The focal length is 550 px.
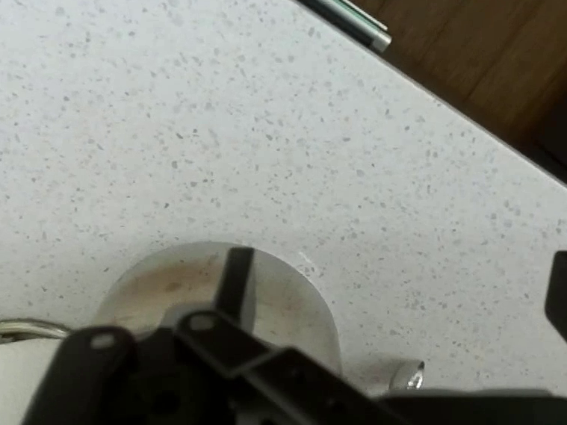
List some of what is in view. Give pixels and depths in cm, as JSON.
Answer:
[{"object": "pale counter", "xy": [40, 107], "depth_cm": 31.3}]

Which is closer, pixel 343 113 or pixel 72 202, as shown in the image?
pixel 343 113

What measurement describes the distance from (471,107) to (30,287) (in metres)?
1.072

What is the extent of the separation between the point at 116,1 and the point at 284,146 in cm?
11.8

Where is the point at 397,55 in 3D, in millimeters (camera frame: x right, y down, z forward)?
(248, -340, 1177)

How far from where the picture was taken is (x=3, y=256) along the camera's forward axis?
1.168ft

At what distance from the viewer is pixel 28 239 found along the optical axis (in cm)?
35.0

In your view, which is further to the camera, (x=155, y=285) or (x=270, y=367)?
(x=155, y=285)

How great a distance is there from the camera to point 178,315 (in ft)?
0.393

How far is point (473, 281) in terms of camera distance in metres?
0.354

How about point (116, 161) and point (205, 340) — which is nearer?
point (205, 340)

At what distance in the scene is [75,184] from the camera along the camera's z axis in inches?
13.09

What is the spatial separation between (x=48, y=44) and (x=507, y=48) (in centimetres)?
108.6

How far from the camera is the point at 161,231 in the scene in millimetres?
345

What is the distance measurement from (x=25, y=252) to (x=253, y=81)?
18.4 centimetres

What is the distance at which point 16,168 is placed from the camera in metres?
0.329

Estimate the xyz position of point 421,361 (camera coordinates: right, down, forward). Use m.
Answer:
(0.096, 0.104, 0.380)

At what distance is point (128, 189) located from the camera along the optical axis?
33.3 centimetres
